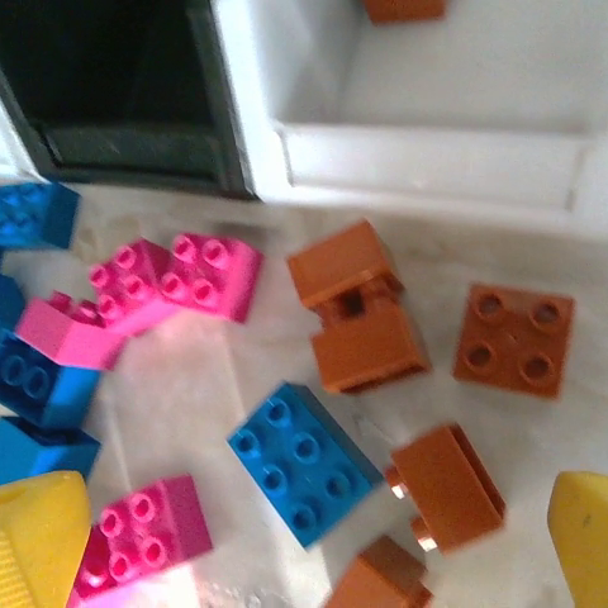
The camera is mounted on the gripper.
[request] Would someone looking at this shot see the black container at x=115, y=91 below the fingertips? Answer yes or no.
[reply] no
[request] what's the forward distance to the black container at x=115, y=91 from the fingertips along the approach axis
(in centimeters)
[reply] ~20.5 centimeters
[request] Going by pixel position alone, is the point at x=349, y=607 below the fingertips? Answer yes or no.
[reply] yes
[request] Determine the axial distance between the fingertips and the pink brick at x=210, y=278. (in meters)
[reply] ~0.115 meters
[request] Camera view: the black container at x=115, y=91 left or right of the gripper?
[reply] left
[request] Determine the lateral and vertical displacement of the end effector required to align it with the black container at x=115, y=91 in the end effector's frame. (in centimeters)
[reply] left 10.2 centimeters, then up 6.3 centimeters
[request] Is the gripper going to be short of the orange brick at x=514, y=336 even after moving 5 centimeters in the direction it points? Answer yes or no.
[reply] yes
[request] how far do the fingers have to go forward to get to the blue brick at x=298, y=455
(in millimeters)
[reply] ~60 millimeters
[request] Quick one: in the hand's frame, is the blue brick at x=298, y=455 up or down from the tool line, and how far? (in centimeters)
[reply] down 4.4 centimeters
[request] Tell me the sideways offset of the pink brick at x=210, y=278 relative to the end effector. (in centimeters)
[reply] left 4.2 centimeters
